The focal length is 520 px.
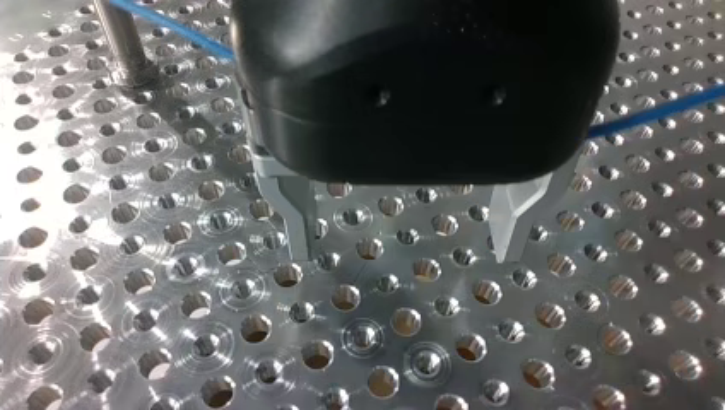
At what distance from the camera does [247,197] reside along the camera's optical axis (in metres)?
0.183

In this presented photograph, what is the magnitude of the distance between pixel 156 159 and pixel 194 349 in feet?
0.254

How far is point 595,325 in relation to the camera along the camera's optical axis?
160mm

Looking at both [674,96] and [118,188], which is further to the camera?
[674,96]

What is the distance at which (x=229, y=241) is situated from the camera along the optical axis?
0.171 m

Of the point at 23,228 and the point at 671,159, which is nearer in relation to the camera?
the point at 23,228

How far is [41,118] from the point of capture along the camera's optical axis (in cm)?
20.0

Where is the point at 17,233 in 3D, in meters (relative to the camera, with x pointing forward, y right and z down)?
(0.169, -0.113, 0.004)

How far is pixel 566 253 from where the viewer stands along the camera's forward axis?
17.6 centimetres

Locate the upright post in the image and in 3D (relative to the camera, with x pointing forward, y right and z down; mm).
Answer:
[120, 40], at (197, -93, -68)

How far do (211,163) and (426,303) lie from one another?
9.4cm

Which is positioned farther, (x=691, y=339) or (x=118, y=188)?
(x=118, y=188)

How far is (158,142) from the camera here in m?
0.196

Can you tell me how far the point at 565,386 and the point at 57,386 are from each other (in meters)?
0.140

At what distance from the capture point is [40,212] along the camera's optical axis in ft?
0.570

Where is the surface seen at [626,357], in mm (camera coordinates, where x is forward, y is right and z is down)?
(155, 77, 41)

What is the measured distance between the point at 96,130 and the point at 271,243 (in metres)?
0.086

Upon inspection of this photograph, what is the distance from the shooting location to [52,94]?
0.682ft
